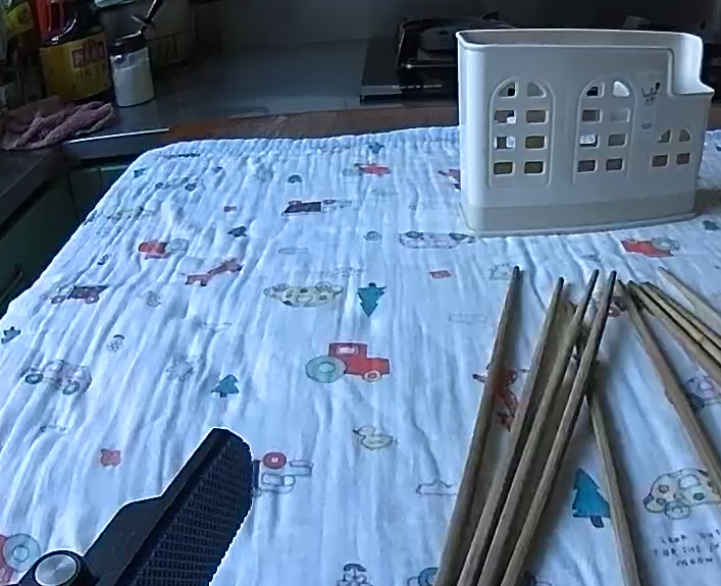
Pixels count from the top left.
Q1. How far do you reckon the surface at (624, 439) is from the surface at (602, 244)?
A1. approximately 19.7 centimetres

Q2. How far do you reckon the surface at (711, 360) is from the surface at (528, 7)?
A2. approximately 106.9 centimetres

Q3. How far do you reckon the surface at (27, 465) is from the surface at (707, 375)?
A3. approximately 36.9 centimetres

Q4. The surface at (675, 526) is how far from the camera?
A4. approximately 22.8 centimetres

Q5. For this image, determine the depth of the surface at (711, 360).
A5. approximately 30.5 centimetres

